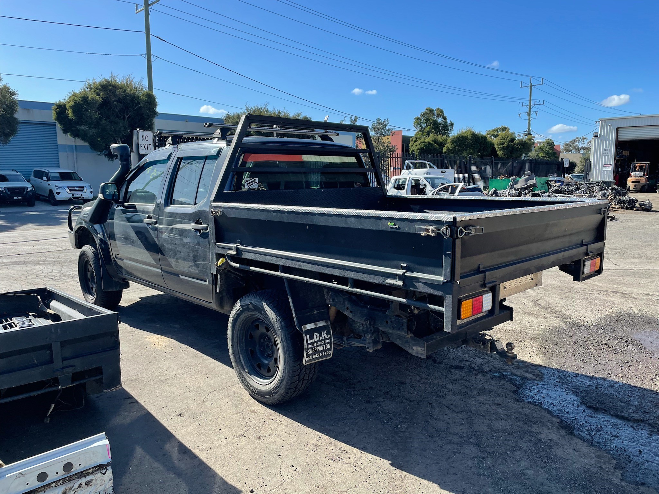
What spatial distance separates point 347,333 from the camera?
393cm

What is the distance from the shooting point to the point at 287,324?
3.61 m

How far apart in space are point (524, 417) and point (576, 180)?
35355 mm

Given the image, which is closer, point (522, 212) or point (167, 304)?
point (522, 212)

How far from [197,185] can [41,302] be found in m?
1.77

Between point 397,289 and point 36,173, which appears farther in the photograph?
point 36,173

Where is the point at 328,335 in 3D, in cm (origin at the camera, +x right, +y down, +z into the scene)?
(-1, 66, 359)

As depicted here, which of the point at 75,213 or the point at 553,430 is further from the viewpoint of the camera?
the point at 75,213

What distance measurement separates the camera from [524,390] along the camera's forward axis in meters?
4.16

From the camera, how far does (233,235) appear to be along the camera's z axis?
3.97 metres

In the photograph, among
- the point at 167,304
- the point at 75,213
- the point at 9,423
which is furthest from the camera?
the point at 75,213

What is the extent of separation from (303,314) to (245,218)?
2.88 feet

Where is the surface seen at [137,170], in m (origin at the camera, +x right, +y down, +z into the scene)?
(-2.23, -0.89, 5.61)

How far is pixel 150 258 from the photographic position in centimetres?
520

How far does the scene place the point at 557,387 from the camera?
421 centimetres

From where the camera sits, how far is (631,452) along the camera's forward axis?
127 inches

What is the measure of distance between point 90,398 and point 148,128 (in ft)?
91.6

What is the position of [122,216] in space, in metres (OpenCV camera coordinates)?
(-2.42, -0.36, 5.62)

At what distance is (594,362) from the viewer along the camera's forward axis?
4.73 meters

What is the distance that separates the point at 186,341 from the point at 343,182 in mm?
2505

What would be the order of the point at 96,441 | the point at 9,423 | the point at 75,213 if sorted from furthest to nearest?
the point at 75,213
the point at 9,423
the point at 96,441

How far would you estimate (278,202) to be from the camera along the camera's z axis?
4.66 meters

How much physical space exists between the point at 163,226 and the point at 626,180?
4027 centimetres
